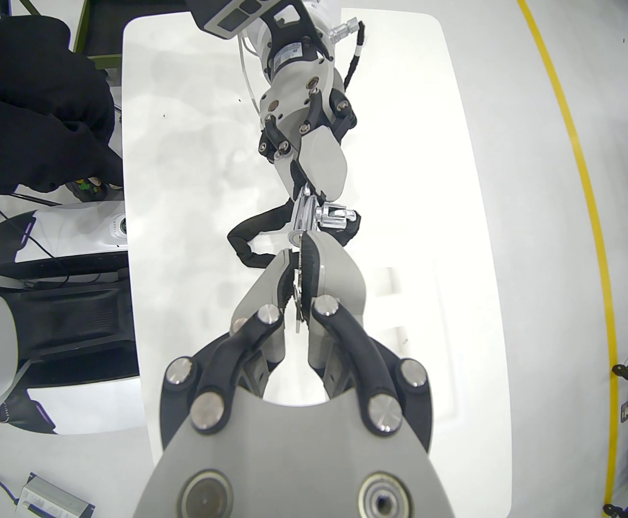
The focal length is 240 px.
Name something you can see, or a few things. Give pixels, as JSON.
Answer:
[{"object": "key", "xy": [298, 294]}]

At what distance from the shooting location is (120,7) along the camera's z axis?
32.38 inches

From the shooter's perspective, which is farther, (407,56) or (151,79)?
(407,56)

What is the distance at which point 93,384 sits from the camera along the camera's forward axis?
1.721ft

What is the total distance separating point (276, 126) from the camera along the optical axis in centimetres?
18.9

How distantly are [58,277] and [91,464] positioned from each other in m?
0.762

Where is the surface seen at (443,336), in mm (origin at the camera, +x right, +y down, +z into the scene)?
(213, 132, 348)

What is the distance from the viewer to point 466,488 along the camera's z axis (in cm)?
36.6

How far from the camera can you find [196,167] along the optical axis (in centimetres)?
36.8

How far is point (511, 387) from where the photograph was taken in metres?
1.073

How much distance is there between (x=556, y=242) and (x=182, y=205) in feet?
5.961

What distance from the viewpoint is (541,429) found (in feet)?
3.539

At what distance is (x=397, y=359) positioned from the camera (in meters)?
0.075

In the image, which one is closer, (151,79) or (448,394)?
(448,394)

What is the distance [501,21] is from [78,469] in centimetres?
323.6

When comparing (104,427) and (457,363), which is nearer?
(457,363)

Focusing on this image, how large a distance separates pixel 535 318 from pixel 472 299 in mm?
1213

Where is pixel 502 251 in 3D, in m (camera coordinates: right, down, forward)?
(1.021, 0.009, 1.145)
